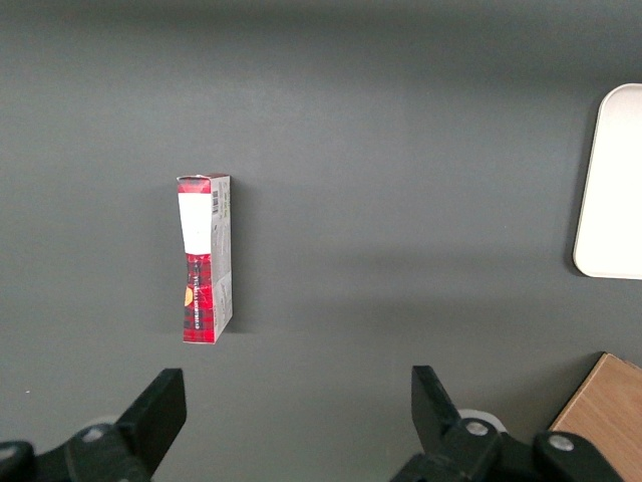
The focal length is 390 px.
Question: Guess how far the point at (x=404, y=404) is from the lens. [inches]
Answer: Approximately 23.8 inches

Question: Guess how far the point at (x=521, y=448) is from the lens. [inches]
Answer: Approximately 3.9 inches

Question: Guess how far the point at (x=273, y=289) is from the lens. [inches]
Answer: Approximately 21.9 inches

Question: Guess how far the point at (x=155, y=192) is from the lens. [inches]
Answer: Approximately 20.7 inches

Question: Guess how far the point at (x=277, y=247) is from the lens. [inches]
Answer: Approximately 21.5 inches

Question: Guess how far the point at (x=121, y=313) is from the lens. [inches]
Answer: Approximately 22.0 inches

